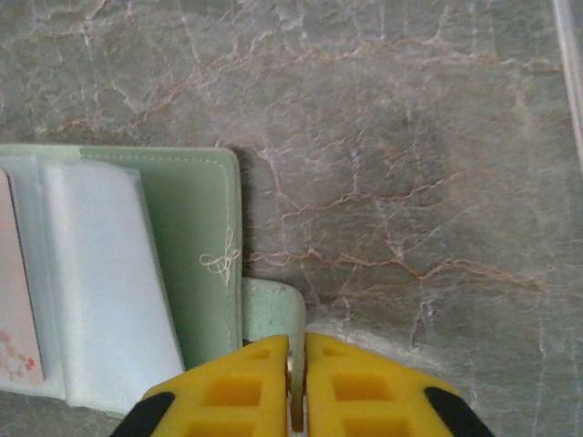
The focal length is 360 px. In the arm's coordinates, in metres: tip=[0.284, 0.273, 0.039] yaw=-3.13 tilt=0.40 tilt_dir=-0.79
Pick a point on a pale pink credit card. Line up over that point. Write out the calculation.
Pale pink credit card: at (21, 368)
Going straight down, the gripper lands at: (315, 315)
Gap right in the image ≈ -0.115 m
Gap up in the image ≈ -0.033 m
Image right, in the arm's axes = (cos(yaw), sin(yaw)) = (cos(-3.13), sin(-3.13)) = (-1.000, -0.012)
Image up, in the arm's axes = (-sin(yaw), cos(yaw)) = (0.012, -1.000)
Move = gap right · image right + gap up · image up = -0.115 · (-1.000, -0.012) + (-0.033) · (0.012, -1.000) = (0.115, 0.034) m
Target = tip + move = (0.284, 0.273) + (0.115, 0.034) = (0.399, 0.307) m
Length of the move = √(0.115² + 0.034²) = 0.120 m
Lined up to begin with (within 0.02 m)? 0.120 ≥ 0.02, so no
